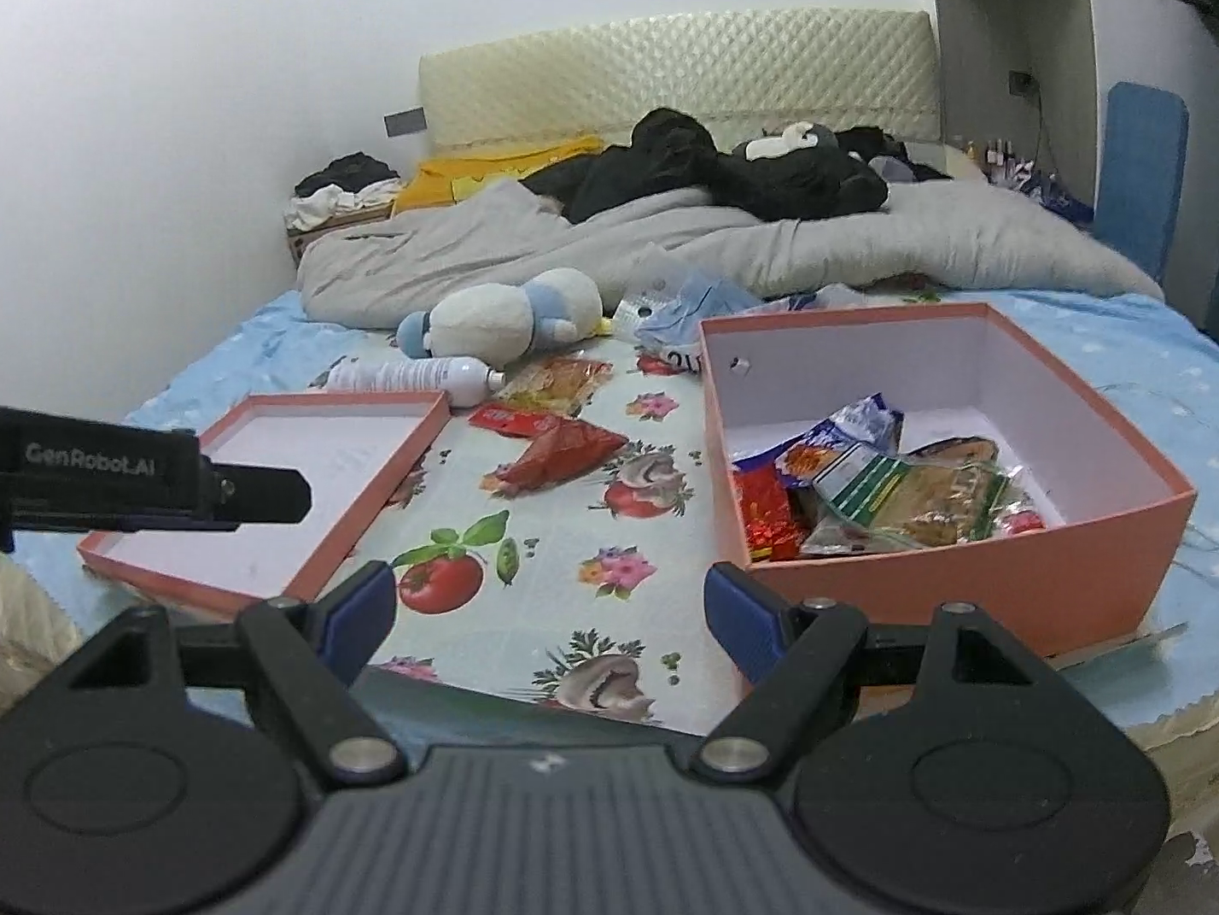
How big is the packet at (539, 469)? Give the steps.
Actual size ≈ 11.5 cm
Edge pixels: (501, 494), (602, 428)
Apparent size = √((602 - 501)² + (494 - 428)²) = 121 px
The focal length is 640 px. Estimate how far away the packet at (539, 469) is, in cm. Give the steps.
Distance = focal length × actual size / apparent size = 640 × 11.5 / 121 = 60.8 cm
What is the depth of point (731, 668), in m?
0.369
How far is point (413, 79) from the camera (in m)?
2.132
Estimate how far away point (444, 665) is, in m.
0.415
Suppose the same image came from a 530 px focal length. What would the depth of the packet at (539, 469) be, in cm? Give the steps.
Distance = focal length × actual size / apparent size = 530 × 11.5 / 121 = 50.4 cm
